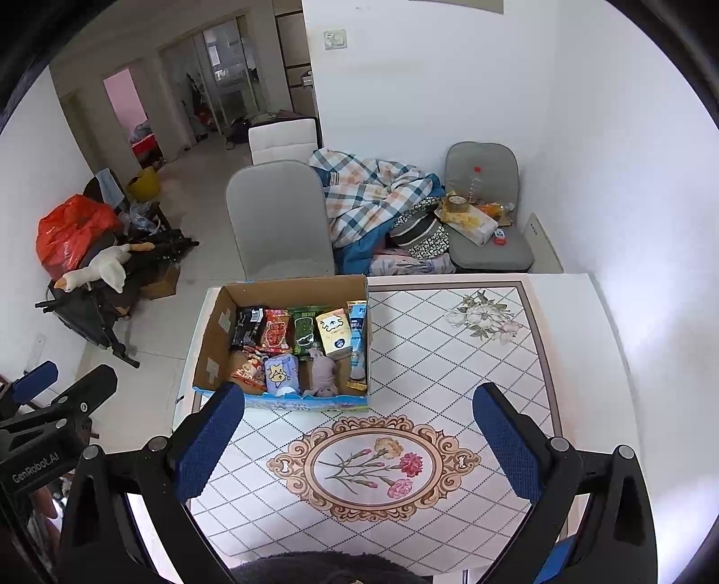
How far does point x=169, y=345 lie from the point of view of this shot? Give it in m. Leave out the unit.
1.482

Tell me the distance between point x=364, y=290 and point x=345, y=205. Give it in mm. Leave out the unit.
650

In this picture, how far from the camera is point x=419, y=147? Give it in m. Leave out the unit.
1.113

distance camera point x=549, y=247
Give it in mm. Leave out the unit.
940

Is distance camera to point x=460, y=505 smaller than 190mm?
no

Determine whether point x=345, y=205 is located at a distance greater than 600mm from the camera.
yes

